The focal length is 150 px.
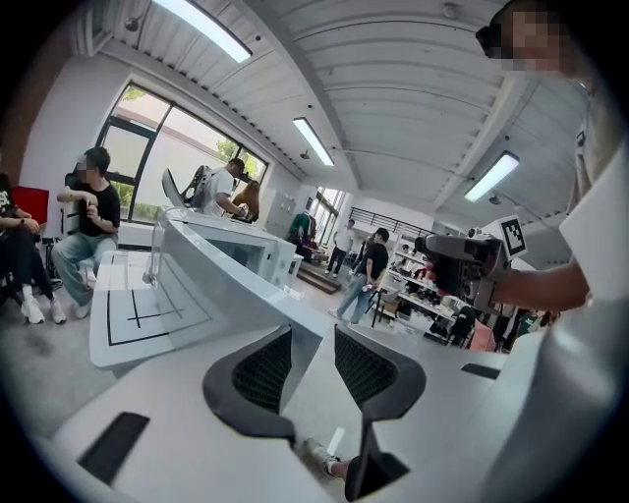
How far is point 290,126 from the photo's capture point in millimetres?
2274

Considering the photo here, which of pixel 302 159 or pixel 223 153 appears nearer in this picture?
pixel 223 153

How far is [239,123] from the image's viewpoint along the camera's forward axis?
2.225 meters

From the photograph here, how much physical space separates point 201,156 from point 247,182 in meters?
1.301

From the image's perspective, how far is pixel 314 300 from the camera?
298.7 cm

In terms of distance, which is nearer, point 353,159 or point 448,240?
point 448,240

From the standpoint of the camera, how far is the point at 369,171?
3043 millimetres

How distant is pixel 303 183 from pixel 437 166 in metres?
3.748

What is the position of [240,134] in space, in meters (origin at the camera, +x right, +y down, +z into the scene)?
(-1.588, -2.543, 2.462)

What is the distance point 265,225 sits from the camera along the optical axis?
3.592m

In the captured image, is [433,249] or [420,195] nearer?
[433,249]

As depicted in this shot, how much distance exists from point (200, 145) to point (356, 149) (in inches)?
121.02

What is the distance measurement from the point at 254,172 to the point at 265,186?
49.2 centimetres

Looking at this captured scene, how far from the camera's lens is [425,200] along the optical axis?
10.429 ft

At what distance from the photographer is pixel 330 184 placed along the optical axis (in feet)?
13.779

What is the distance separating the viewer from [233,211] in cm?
135.5

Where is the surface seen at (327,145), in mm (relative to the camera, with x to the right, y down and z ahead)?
(261, -2173, 2612)

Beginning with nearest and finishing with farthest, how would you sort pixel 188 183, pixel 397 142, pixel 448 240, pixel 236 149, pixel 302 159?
pixel 448 240
pixel 397 142
pixel 188 183
pixel 236 149
pixel 302 159

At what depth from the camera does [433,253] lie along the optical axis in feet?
0.642

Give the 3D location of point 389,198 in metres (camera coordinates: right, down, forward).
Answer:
(1.993, -1.447, 3.581)

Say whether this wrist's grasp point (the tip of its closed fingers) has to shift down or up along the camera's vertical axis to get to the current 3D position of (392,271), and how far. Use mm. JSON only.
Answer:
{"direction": "down", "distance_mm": 342}

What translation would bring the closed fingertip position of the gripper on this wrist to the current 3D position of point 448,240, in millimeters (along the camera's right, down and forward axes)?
(189, -72, 65)

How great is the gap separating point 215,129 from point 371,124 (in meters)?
2.975

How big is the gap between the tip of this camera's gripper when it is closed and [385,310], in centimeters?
340.9

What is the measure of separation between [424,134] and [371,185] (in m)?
2.302

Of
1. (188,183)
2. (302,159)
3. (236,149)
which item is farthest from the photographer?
(302,159)

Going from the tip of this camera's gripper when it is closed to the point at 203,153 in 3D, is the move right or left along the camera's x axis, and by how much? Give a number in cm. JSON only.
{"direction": "left", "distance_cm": 225.9}
